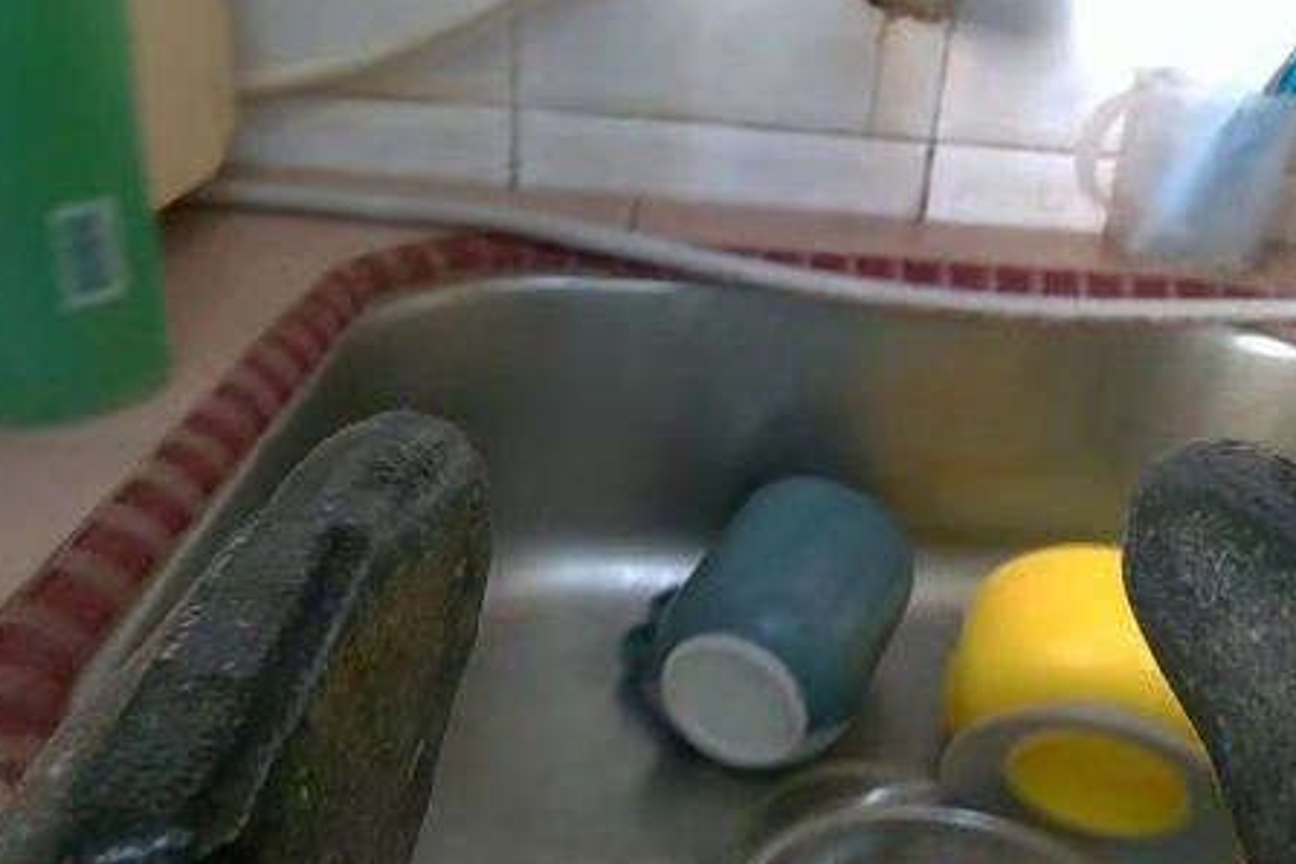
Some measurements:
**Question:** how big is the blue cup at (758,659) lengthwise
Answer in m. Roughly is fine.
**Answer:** Maybe 0.11 m.

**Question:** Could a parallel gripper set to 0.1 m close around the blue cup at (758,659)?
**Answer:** yes

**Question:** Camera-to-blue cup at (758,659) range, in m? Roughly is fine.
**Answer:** 0.40 m from the camera.

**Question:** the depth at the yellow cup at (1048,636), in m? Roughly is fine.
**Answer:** Somewhere near 0.37 m.

